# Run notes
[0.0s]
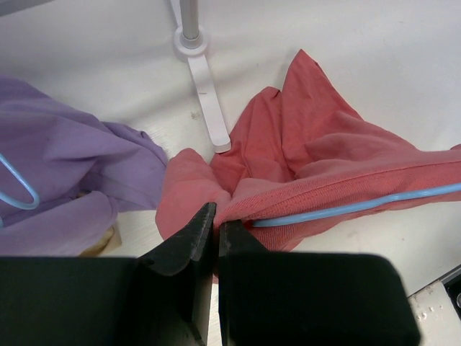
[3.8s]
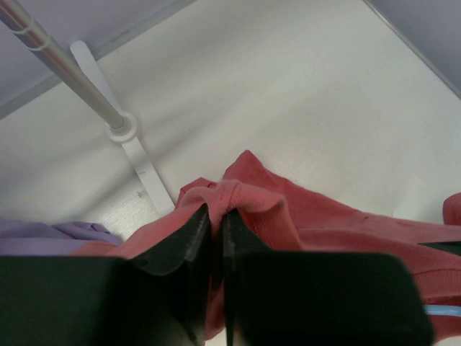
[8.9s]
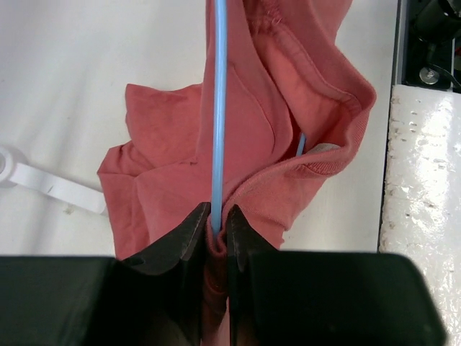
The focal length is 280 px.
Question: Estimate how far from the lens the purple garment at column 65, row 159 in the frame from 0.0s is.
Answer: Around 34.4 cm.

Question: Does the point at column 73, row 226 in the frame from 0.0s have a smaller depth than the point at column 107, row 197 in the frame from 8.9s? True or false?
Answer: True.

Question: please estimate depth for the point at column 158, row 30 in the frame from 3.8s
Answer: Around 55.2 cm.

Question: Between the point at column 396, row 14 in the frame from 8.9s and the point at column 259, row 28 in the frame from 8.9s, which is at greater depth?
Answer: The point at column 396, row 14 in the frame from 8.9s.

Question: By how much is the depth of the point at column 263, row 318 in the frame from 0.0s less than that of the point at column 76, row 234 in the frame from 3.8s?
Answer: 40.0 cm.

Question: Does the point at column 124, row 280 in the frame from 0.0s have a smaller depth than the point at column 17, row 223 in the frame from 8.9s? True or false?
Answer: True.

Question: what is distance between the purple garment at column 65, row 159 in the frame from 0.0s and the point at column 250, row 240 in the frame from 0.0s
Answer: Around 32.8 cm.

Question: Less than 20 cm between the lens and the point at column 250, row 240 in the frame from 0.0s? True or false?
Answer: True.

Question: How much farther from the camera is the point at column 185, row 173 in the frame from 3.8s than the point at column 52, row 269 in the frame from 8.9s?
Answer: 46.4 cm.

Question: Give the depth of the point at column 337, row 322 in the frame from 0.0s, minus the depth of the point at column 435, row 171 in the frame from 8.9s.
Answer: -37.3 cm.

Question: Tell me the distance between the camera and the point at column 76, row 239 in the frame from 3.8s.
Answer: Around 43.2 cm.

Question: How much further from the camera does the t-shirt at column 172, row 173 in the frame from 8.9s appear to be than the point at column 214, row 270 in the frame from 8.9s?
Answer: Around 25.1 cm.

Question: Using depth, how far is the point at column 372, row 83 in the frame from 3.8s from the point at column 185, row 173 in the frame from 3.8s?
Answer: Around 41.9 cm.

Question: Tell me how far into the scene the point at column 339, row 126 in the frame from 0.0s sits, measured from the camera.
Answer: Around 42.2 cm.

